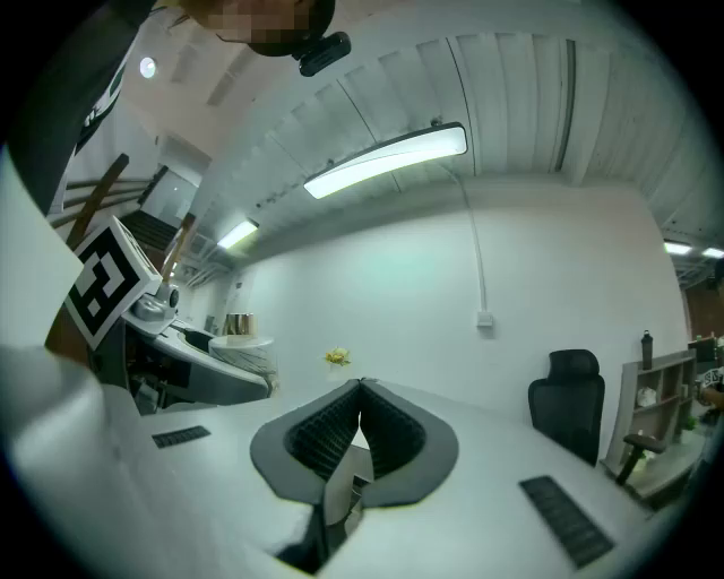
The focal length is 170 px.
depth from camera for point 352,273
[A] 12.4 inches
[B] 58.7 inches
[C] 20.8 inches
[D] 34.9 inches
B
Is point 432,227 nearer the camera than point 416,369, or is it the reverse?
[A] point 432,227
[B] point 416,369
B
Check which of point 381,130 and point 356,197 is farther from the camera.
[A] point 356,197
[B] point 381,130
A
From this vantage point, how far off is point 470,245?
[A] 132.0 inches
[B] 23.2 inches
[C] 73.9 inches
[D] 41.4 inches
D
